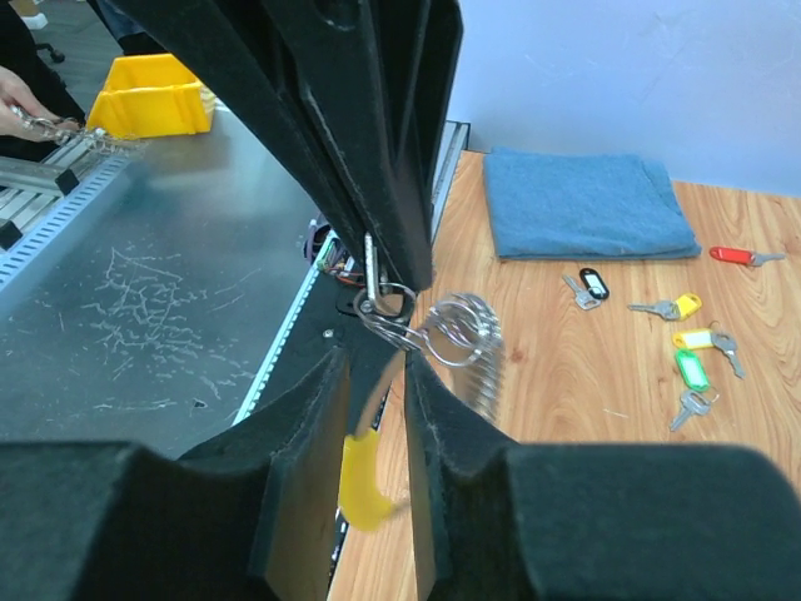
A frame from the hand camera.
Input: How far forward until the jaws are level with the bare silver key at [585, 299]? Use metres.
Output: 0.267m in the pointing direction.
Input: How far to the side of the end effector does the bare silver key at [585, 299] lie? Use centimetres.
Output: That's 21.6cm to the right.
